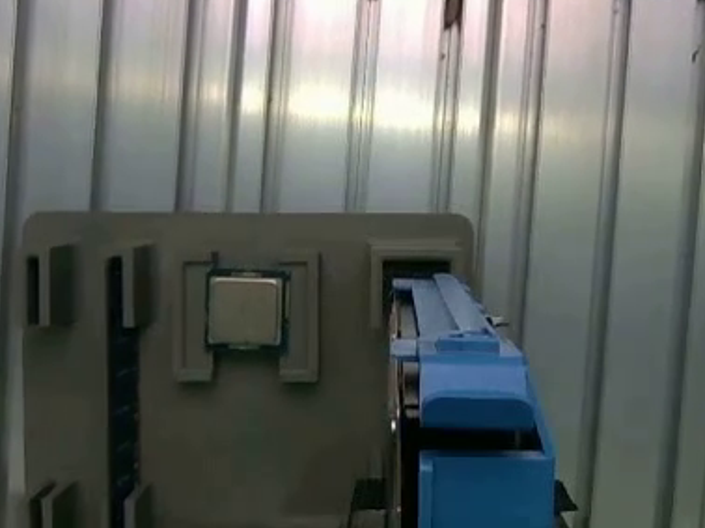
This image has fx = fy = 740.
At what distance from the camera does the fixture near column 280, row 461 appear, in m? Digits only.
0.352

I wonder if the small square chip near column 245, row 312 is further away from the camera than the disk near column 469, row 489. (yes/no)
Yes.

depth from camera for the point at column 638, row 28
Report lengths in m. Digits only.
0.339

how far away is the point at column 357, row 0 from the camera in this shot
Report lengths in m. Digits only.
0.344

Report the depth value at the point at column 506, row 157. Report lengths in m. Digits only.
0.346

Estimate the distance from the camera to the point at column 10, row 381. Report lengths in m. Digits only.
0.363

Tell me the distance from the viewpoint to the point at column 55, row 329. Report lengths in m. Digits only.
0.351

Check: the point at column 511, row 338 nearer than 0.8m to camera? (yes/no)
Yes.

